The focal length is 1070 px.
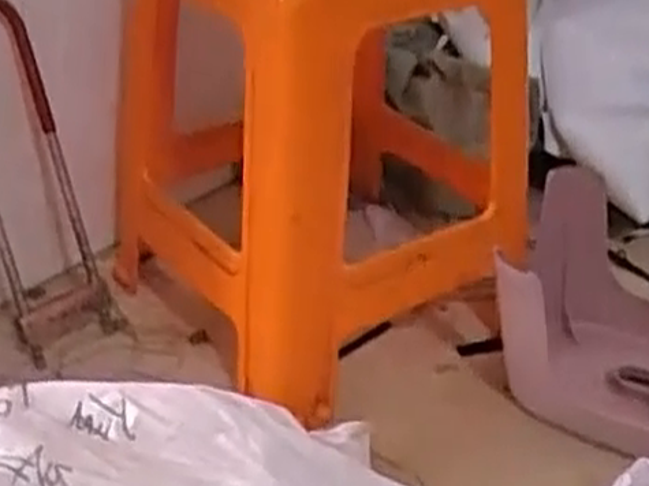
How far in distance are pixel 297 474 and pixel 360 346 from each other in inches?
14.56

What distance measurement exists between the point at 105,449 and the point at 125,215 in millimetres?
387

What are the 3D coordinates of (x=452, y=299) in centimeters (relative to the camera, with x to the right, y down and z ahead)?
(13.5, 6.0, 113.0)

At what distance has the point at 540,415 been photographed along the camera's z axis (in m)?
1.070

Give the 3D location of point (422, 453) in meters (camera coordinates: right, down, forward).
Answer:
(0.098, 0.211, 1.075)

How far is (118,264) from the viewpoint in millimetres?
1148

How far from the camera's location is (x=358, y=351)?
1.142 meters

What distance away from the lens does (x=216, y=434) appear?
0.774m

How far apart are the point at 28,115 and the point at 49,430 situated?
1.137 ft

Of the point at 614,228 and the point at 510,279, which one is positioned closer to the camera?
the point at 510,279

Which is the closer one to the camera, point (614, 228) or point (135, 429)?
point (135, 429)

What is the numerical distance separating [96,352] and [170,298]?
3.72 inches

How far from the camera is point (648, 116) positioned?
126.9cm

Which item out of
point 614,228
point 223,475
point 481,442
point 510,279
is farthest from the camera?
point 614,228

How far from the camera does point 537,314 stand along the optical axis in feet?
3.270

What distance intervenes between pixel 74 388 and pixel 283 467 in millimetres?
170

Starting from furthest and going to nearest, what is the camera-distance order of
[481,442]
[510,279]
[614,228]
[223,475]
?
[614,228], [481,442], [510,279], [223,475]

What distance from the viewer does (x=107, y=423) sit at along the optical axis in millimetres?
780

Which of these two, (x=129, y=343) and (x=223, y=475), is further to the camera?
(x=129, y=343)

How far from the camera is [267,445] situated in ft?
2.573

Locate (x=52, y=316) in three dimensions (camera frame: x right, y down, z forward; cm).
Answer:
(-27.8, 7.5, 108.4)

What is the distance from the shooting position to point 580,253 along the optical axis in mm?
1304

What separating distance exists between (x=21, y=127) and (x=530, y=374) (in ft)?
1.801
